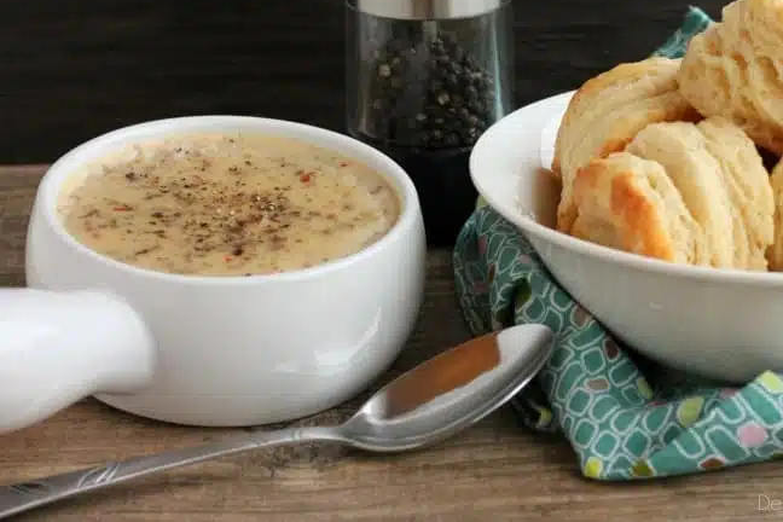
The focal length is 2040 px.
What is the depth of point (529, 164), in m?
0.63
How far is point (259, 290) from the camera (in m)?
0.56
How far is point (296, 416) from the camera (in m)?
0.59
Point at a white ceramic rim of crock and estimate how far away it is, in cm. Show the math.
Pixel: (222, 126)
Endpoints: (45, 180), (418, 198)
Size in the image = sqrt((418 - 45)^2 + (198 - 180)^2) = 373 px
True size: about 11.6 cm
Depth = focal length * true size / size in the image = 2040 * 11.6 / 373 = 63.4 cm
